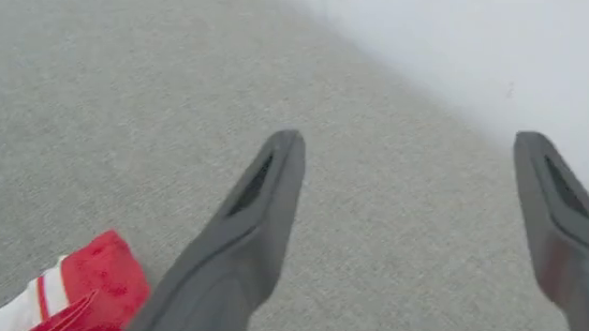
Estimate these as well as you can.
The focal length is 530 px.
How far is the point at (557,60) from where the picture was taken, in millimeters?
Around 396 mm

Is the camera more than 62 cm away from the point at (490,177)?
No

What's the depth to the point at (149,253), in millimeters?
Around 329 mm

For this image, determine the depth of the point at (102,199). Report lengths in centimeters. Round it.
Around 35 cm

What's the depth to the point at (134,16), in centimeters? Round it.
Around 49 cm

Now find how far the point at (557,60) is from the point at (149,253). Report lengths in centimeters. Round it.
Around 33 cm

